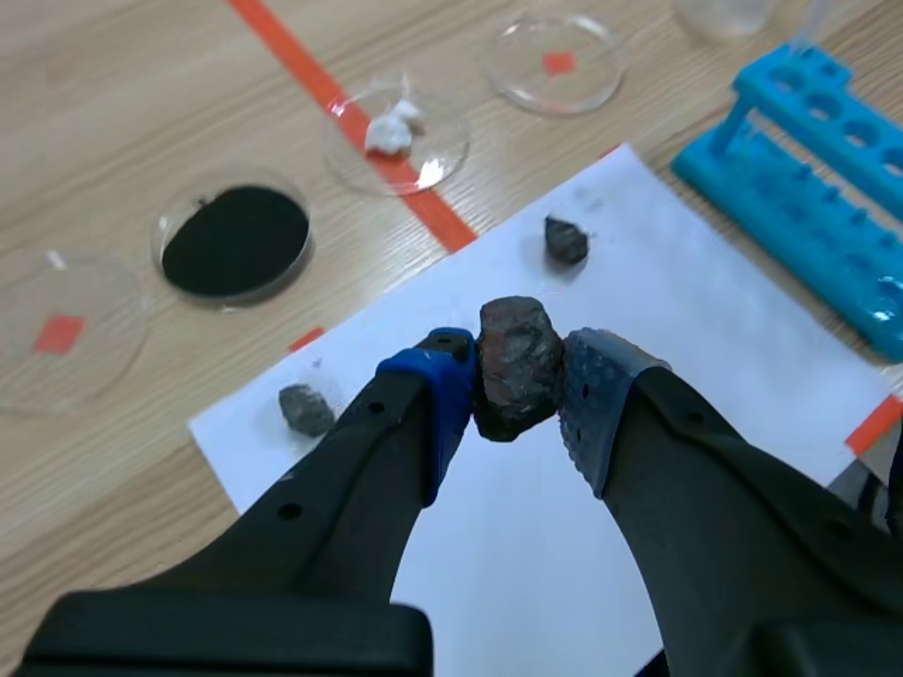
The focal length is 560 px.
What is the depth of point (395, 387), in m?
0.11
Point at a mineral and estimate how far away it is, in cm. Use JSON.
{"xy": [517, 353], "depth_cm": 14.4}
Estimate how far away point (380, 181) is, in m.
0.33
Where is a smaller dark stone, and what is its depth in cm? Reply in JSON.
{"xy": [567, 239], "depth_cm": 29.3}
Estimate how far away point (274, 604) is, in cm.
5.4
